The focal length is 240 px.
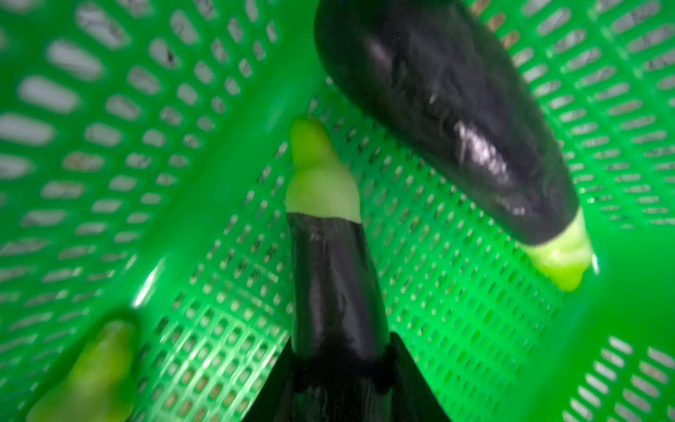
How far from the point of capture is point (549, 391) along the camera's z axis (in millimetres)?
131

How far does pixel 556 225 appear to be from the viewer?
0.09 meters

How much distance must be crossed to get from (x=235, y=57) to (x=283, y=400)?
0.10 meters

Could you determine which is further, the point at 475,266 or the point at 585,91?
the point at 475,266

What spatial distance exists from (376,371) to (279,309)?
0.179ft

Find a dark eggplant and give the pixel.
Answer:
[333,278]

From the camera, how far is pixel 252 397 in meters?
0.11

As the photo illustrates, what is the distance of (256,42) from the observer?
85 millimetres

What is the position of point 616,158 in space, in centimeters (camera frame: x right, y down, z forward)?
(11.4, -2.0, 9.8)

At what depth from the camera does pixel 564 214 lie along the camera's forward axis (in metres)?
0.08

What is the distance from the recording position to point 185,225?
0.318ft

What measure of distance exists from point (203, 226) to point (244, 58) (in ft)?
0.21

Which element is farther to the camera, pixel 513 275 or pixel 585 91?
pixel 513 275

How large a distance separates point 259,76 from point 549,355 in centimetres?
20.0

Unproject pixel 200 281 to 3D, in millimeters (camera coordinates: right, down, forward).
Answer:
(-59, 28, 100)

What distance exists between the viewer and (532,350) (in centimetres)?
13.2

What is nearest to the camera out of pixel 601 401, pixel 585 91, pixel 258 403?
pixel 258 403

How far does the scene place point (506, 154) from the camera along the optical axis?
7.4cm
